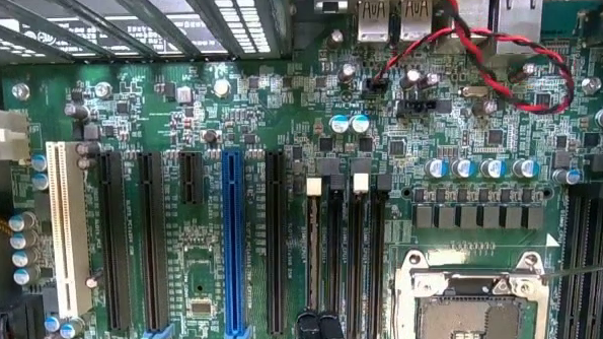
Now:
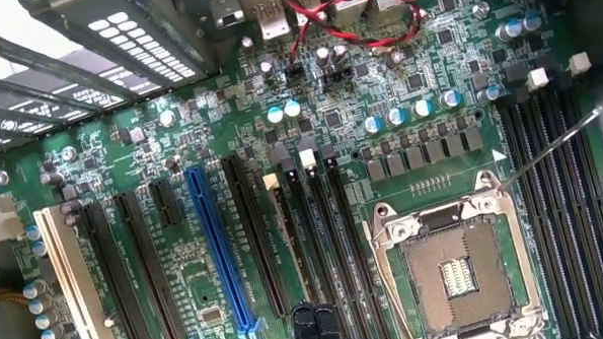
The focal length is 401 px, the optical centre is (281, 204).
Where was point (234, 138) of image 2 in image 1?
[286, 133]
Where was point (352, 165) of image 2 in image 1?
[399, 202]
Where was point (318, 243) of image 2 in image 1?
[338, 269]
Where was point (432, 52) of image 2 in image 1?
[523, 112]
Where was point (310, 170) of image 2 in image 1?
[357, 194]
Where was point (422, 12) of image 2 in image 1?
[529, 67]
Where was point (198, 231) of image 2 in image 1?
[215, 217]
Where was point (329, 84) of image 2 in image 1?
[407, 111]
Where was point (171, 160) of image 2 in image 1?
[212, 134]
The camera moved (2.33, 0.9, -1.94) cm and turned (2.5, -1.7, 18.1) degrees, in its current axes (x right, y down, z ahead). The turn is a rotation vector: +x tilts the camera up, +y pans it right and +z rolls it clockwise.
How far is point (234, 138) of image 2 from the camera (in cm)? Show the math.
In image 1: (286, 133)
Lens distortion: small
With the camera's turn undone = (286, 133) rotated by (-2.5, 1.7, -18.1) degrees = (278, 151)
Parallax in x = 278 − 234 = 44 px
Pixels from centre = 278 − 281 = -3 px
Depth = (focal length × move right − pixels from centre × move ahead) / parallax = (401 × 2.33 − (-3) × (-1.94)) / 44 = (934.33 − 5.82) / 44 = 928.51 / 44 = 21.1 cm
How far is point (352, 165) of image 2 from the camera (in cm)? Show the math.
In image 1: (399, 202)
Lens distortion: small
With the camera's turn undone = (399, 202) rotated by (-2.5, 1.7, -18.1) degrees = (408, 181)
Parallax in x = 408 − 352 = 56 px
Pixels from centre = 408 − 281 = 127 px
Depth = (focal length × move right − pixels from centre × move ahead) / parallax = (401 × 2.33 − 127 × (-1.94)) / 56 = (934.33 − (-246.38)) / 56 = 1180.71 / 56 = 21.1 cm
